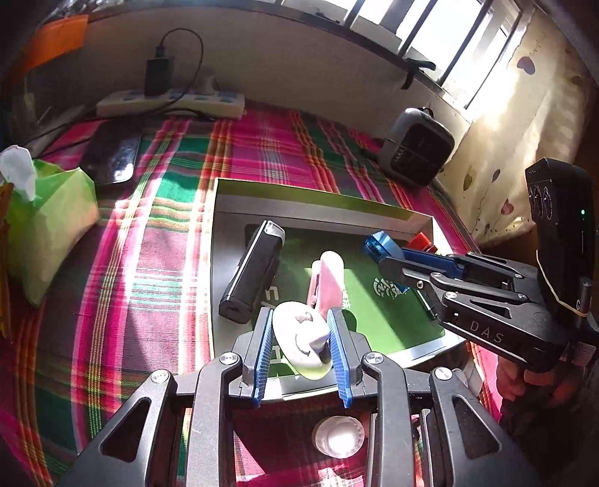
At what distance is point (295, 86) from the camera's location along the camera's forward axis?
0.37m

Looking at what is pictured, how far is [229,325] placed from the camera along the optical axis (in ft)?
0.43

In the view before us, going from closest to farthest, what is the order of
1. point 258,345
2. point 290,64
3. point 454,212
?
1. point 258,345
2. point 290,64
3. point 454,212

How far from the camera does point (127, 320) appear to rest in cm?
10.9

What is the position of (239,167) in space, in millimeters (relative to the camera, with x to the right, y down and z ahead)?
(-64, -94, 231)

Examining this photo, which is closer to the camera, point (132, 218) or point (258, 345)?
point (258, 345)

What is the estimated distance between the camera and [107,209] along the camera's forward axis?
0.14m

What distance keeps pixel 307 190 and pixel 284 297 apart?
0.09 meters

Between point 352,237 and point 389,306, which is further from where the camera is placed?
point 352,237

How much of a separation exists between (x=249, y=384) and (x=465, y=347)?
0.800 ft

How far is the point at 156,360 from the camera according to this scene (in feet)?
0.34

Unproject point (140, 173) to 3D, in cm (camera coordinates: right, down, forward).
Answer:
(-15.4, -8.0, 17.7)

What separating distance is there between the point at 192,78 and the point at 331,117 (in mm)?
306

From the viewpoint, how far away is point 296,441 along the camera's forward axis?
0.10m

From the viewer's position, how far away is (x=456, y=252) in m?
0.30

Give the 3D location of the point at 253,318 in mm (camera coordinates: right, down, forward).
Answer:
(-28, 41, 140)

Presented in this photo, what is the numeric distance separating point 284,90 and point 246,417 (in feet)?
1.64

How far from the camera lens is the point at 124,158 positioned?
0.17 m

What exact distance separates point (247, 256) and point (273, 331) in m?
0.05

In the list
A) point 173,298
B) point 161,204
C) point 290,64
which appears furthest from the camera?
point 290,64

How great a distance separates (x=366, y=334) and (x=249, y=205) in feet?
0.45

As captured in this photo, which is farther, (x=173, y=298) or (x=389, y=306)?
(x=389, y=306)

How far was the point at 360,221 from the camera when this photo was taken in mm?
223
